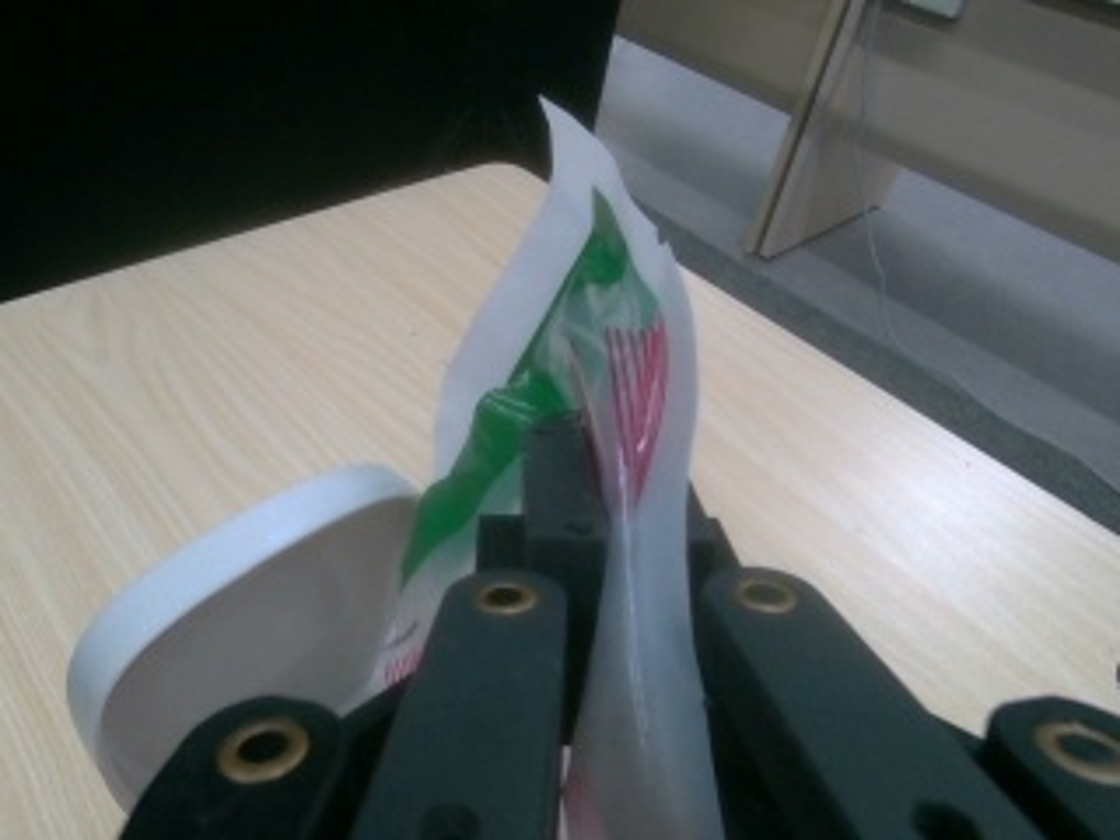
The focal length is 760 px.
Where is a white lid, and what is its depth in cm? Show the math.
Position in the image: (253, 621)
Edge pixels: (72, 712), (396, 561)
Size in the image = √((396 − 72)² + (712 − 561)²) = 357 px
Real size ≈ 6.0 cm
Distance = focal length × real size ÷ size in the image = 760 × 6.0 ÷ 357 = 12.8 cm
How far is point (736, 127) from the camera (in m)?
2.334
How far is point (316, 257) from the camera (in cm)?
49.9
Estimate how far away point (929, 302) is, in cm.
176.6
